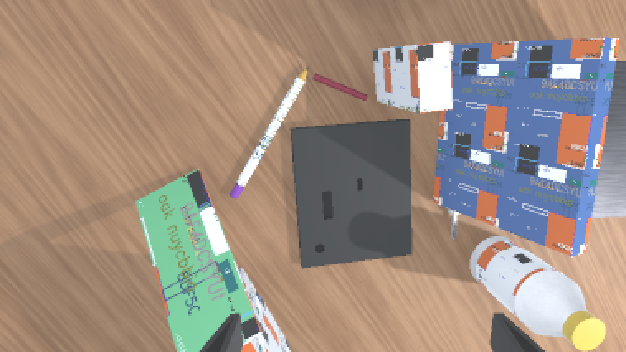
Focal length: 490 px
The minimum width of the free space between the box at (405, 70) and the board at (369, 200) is 1.9cm.
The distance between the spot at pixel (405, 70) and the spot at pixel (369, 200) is 15.6cm.
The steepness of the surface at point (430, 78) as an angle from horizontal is 0 degrees.
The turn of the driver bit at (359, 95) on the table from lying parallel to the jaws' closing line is 23 degrees.
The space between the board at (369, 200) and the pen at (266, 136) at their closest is 1.0cm.
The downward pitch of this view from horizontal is 75 degrees.
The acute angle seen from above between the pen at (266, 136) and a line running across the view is 59 degrees.
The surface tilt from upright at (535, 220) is 17 degrees.
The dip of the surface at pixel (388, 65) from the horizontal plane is 90 degrees.
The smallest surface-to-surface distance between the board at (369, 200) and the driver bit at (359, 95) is 2.1cm.
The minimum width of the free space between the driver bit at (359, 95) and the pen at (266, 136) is 0.7cm.
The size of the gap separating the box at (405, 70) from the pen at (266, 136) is 6.5cm.
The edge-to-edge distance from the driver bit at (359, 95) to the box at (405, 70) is 0.9cm.
